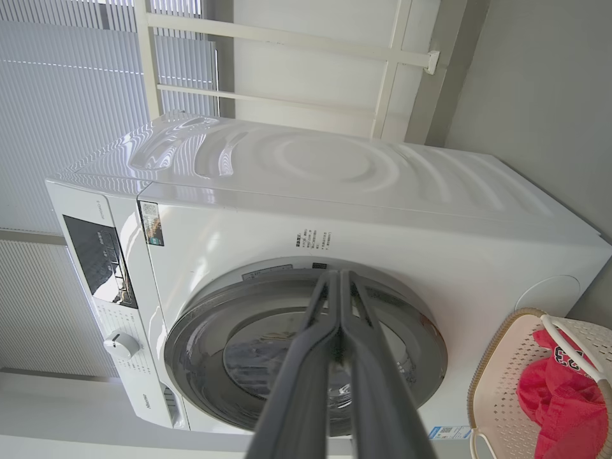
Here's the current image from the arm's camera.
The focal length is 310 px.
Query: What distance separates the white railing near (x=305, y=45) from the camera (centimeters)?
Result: Close to 102.0 centimeters.
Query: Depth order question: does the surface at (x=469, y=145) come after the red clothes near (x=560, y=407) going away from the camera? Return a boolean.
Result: True
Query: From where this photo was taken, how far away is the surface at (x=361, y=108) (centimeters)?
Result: I'd estimate 115.1 centimeters.
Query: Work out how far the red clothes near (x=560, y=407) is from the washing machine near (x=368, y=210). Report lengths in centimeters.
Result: 35.3 centimeters or so.
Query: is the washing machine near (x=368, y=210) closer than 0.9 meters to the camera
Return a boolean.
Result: True
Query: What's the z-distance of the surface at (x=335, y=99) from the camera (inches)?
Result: Roughly 45.0 inches.
